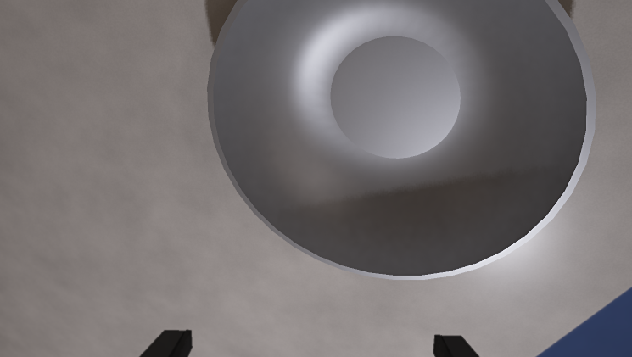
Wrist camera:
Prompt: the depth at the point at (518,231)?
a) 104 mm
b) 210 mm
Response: b

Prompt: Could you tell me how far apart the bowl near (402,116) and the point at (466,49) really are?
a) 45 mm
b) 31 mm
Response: a

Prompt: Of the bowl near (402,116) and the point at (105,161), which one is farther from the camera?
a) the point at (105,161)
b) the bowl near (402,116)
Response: a

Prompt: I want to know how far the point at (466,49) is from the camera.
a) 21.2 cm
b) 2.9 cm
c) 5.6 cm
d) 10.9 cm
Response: a

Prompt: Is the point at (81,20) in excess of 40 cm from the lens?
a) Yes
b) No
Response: b

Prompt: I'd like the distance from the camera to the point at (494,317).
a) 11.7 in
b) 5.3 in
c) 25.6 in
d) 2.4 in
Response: a

